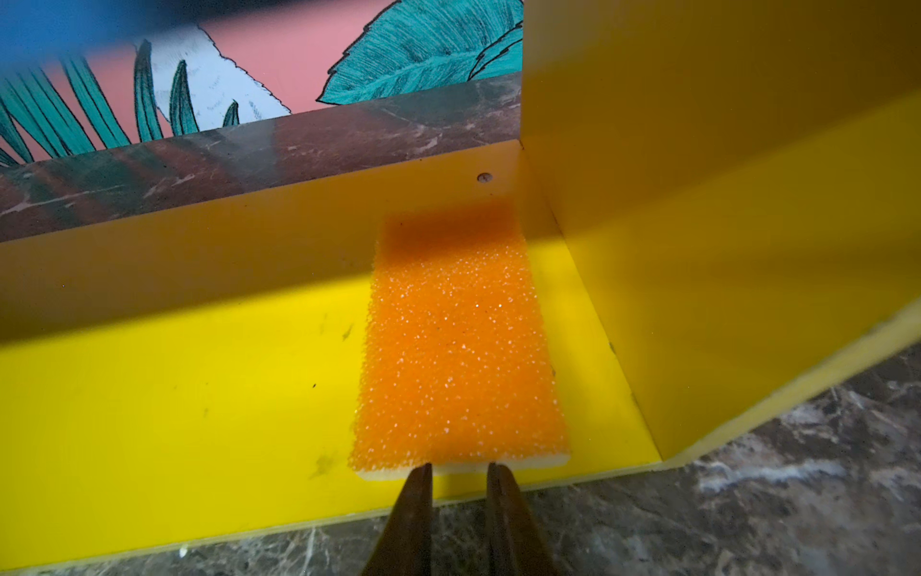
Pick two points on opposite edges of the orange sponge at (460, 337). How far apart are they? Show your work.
Real size ≈ 8.1 cm
Edges: (365, 345), (543, 331)
Apparent size = sqrt((543 - 365)^2 + (345 - 331)^2) = 179 px
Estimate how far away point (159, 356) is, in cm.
16.6
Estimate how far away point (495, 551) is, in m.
0.08
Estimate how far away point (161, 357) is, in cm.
16.6
